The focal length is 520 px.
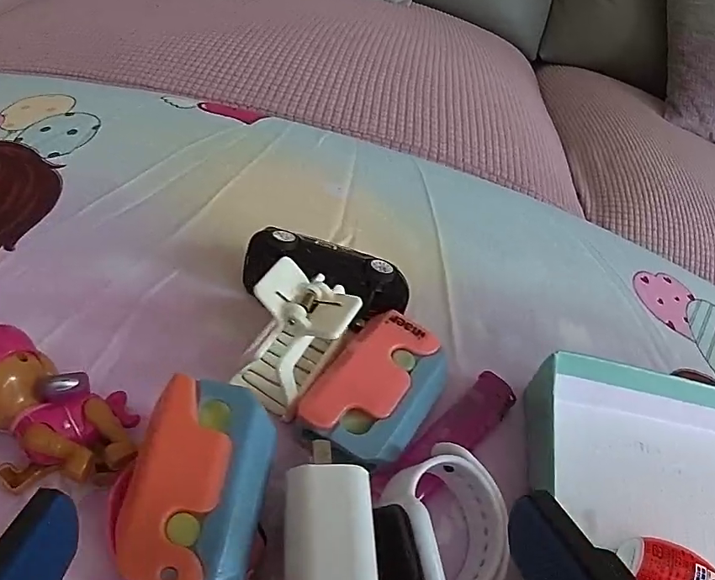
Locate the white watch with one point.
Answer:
(448, 539)

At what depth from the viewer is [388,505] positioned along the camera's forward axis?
0.503ft

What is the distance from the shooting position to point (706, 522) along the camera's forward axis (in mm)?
194

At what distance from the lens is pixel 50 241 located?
22.6 cm

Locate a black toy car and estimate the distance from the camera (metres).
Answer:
(326, 266), 0.223 metres

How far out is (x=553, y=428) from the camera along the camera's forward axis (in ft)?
0.589

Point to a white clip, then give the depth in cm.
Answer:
(293, 324), 17.9 cm

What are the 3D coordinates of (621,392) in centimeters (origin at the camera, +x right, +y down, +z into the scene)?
(12.6, 4.4, 21.9)

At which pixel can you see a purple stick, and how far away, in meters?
(461, 425), 0.201 meters

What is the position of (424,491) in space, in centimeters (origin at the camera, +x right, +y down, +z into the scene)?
(2.6, 7.4, 18.1)

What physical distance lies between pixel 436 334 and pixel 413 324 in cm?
2.6

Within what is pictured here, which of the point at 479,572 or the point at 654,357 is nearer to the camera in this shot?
the point at 479,572

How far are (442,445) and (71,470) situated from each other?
0.414 ft

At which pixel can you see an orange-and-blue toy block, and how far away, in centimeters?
(200, 497), 13.4 centimeters

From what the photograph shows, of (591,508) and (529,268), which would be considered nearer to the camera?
(591,508)

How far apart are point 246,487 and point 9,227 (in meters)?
0.196

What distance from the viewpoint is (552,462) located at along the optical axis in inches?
6.78

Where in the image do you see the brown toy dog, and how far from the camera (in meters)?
[40,408], 0.152 meters

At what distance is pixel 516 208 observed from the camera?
338 millimetres

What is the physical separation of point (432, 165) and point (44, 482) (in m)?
0.307

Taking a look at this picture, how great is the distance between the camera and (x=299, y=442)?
19.0cm

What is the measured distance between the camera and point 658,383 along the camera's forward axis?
0.214 m

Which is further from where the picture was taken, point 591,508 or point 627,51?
point 627,51
